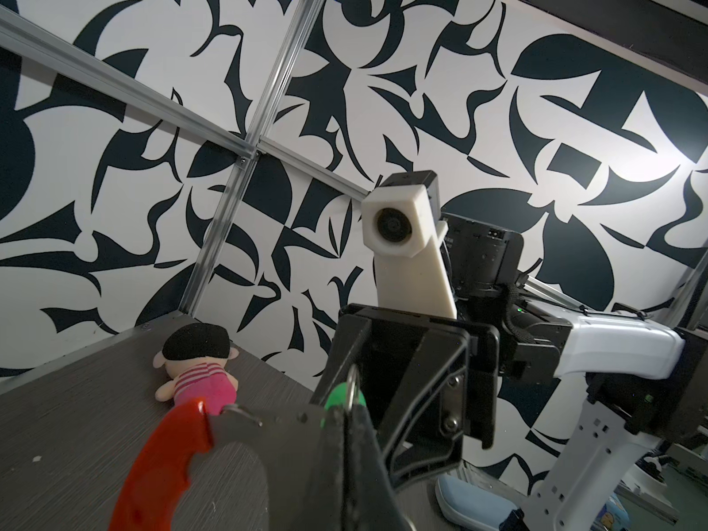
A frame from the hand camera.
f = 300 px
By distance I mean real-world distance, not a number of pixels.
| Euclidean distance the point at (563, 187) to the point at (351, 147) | 19.2 in |
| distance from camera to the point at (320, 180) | 28.0 in |
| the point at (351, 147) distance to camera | 27.9 in |
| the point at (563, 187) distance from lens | 26.6 in |
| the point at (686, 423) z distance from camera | 13.8 in |
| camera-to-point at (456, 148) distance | 27.0 in |
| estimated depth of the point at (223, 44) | 20.0 in |
